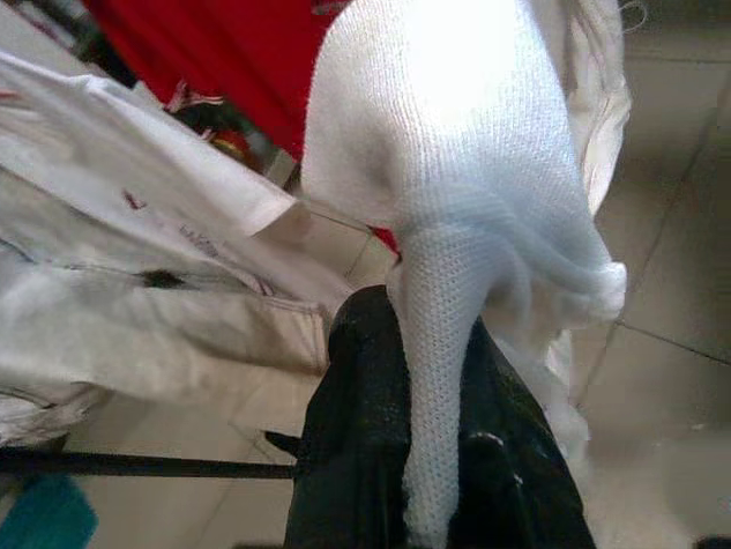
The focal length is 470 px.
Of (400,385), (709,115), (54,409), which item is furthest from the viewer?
(709,115)

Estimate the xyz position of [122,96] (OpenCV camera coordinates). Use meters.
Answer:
(-0.156, -0.114, 0.297)

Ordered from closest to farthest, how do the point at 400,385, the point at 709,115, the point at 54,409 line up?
1. the point at 400,385
2. the point at 54,409
3. the point at 709,115

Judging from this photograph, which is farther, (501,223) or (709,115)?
(709,115)

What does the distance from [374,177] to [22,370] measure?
0.33 m

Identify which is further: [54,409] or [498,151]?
[54,409]

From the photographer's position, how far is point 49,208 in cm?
46.7

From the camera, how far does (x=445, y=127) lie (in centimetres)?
6.8

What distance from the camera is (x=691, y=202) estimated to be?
2.810ft

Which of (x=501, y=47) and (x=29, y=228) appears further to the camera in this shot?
(x=29, y=228)

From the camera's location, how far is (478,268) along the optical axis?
62mm

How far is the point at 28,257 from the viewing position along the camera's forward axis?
382 millimetres

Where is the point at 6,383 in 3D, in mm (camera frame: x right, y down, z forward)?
(-237, 72, 306)

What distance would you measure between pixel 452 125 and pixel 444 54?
1.3cm

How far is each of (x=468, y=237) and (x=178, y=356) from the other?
1.149ft

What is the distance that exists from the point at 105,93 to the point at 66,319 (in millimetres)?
175

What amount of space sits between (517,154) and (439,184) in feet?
0.06

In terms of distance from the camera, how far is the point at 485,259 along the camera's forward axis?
2.50 inches

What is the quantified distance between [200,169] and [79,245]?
205 mm

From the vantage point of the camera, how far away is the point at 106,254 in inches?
17.97

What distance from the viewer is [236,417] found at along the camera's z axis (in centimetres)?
39.1

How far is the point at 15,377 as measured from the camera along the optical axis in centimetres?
30.4

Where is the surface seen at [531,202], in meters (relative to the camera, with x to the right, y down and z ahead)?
(0.027, -0.012, 0.076)
